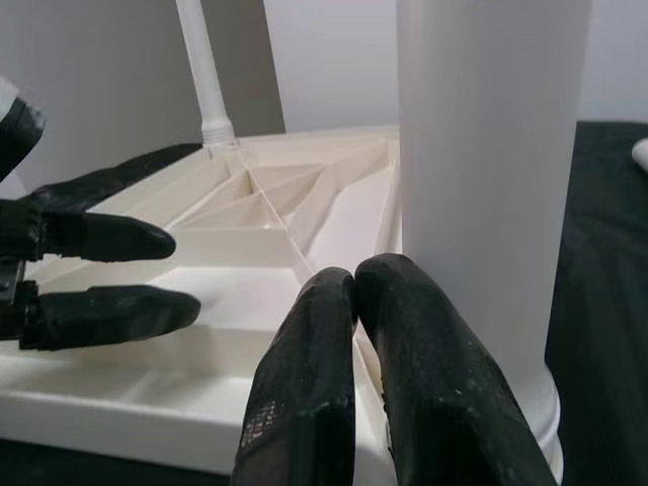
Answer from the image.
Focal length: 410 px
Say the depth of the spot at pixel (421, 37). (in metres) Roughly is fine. 0.09 metres
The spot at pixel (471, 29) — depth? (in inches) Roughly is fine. 3 inches
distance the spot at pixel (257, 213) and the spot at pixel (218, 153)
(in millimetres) 196 millimetres
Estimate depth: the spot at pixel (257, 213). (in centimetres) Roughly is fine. 34 centimetres
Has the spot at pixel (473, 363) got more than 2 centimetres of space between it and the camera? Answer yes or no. Yes
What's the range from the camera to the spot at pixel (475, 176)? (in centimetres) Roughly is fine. 9 centimetres
